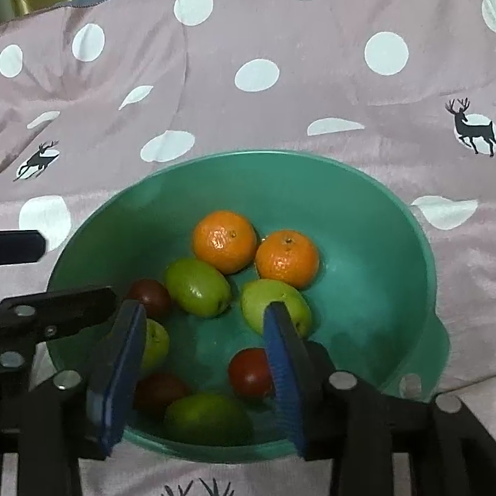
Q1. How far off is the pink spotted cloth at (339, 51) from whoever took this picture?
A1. Roughly 479 mm.

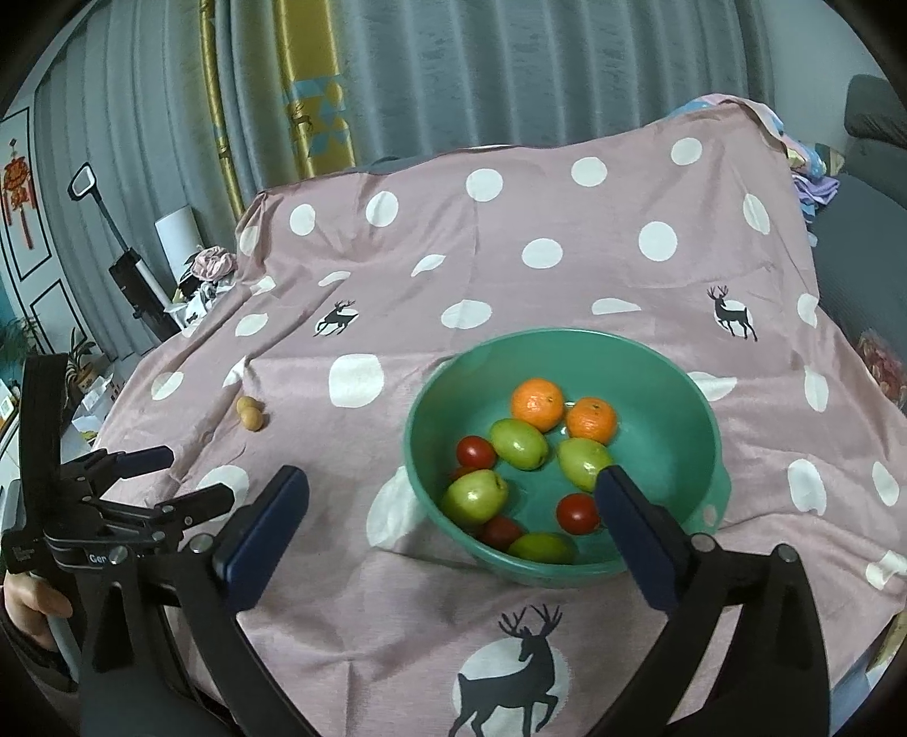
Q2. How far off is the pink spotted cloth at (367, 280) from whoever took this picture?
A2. Roughly 610 mm.

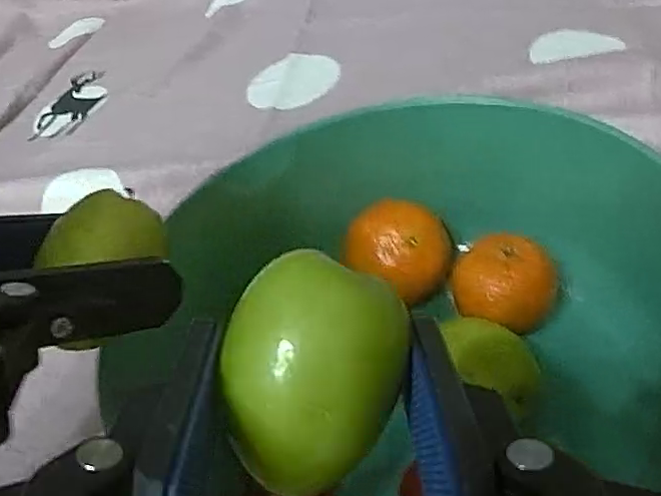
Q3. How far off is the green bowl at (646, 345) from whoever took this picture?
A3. Roughly 207 mm.

